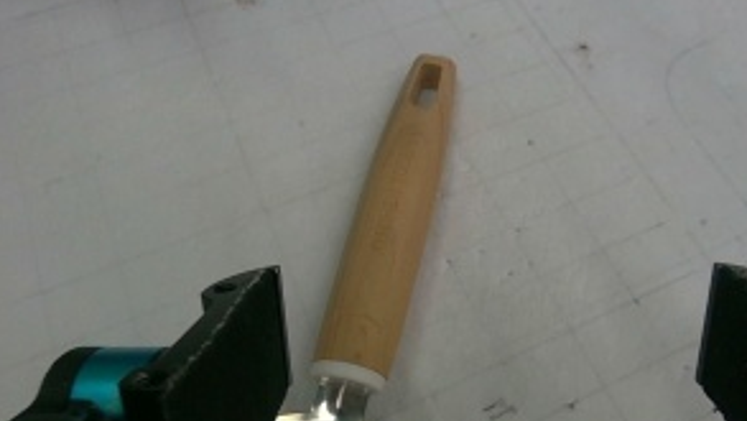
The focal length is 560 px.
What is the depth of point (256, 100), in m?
0.202
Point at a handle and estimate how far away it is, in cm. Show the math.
Pixel: (386, 243)
Edges: (358, 210), (427, 228)
Apparent size = √((427 − 358)² + (228 − 210)²) = 71 px
Actual size ≈ 2.2 cm
Depth = focal length × actual size ÷ apparent size = 560 × 2.2 ÷ 71 = 17.4 cm
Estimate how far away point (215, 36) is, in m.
0.215
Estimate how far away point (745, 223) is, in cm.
18.7
